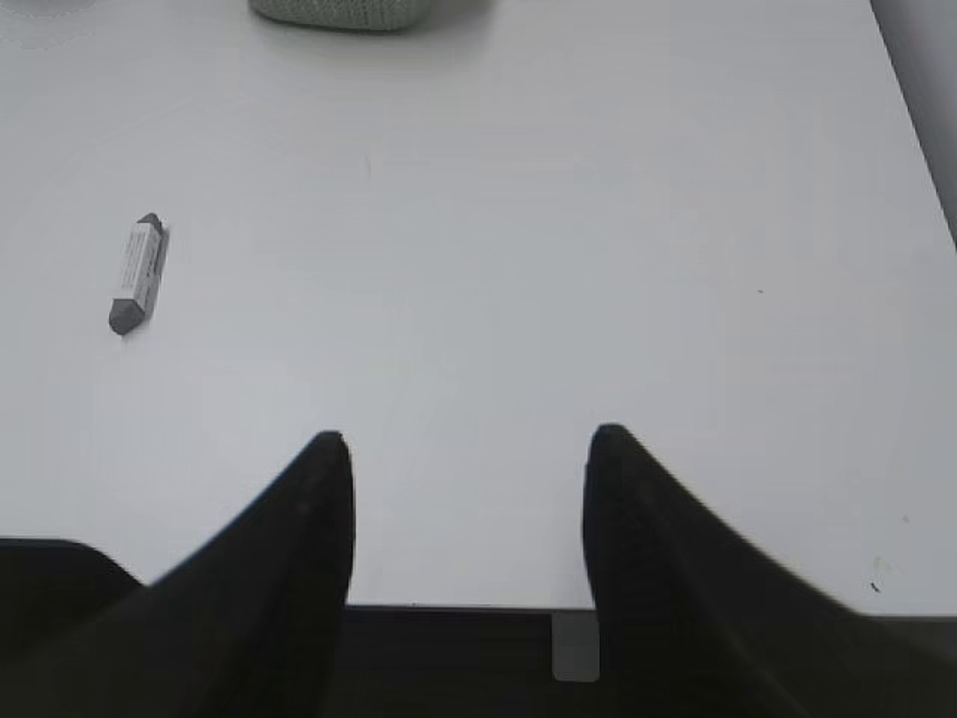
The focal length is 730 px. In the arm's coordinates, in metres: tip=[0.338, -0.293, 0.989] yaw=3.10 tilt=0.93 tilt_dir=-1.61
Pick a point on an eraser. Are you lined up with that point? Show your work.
Eraser: at (135, 292)
Spot straight below the gripper: (468, 639)
Offset right in the picture ≈ -0.159 m
Offset up in the picture ≈ 0.154 m
Picture right, in the arm's axes = (cos(yaw), sin(yaw)) = (cos(3.10), sin(3.10)) = (-0.999, 0.042)
Picture up, in the arm's axes = (-sin(yaw), cos(yaw)) = (-0.042, -0.999)
Move = offset right * picture right + offset up * picture up = -0.159 * (-0.999, 0.042) + 0.154 * (-0.042, -0.999) = (0.152, -0.161) m
New position = tip + move = (0.338, -0.293) + (0.152, -0.161) = (0.490, -0.454) m
Length of the move = sqrt(0.152^2 + (-0.161)^2) = 0.221 m
Lined up (within 0.02 m)? 0.221 >= 0.02, so no
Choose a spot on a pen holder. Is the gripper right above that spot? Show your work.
Pen holder: at (377, 21)
Spot straight below the gripper: (468, 639)
Offset right in the picture ≈ -0.053 m
Offset up in the picture ≈ 0.347 m
Picture right, in the arm's axes = (cos(yaw), sin(yaw)) = (cos(3.10), sin(3.10)) = (-0.999, 0.042)
Picture up, in the arm's axes = (-sin(yaw), cos(yaw)) = (-0.042, -0.999)
Move = offset right * picture right + offset up * picture up = -0.053 * (-0.999, 0.042) + 0.347 * (-0.042, -0.999) = (0.038, -0.349) m
New position = tip + move = (0.338, -0.293) + (0.038, -0.349) = (0.376, -0.642) m
Length of the move = sqrt(0.038^2 + (-0.349)^2) = 0.351 m
Lined up (within 0.02 m)? 0.351 >= 0.02, so no
